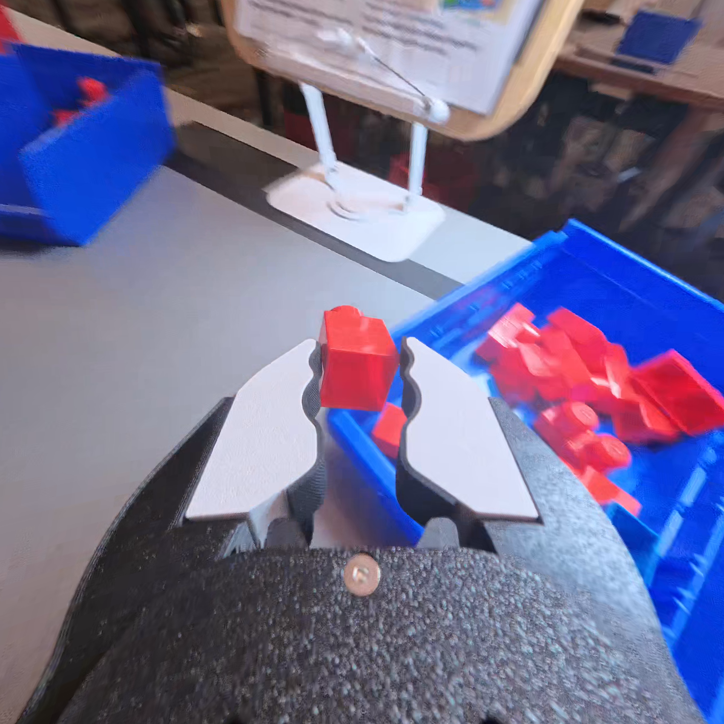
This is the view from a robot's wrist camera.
What is the distance between the camera and the point at (439, 138)?
Answer: 223.5 cm
What is the distance between the camera and the point at (407, 1)?
Answer: 25.1 cm
What is the distance between the camera and the point at (175, 226)?
Answer: 39.5 cm
What is the distance between the camera and the point at (544, 481)?
Answer: 6.9 cm
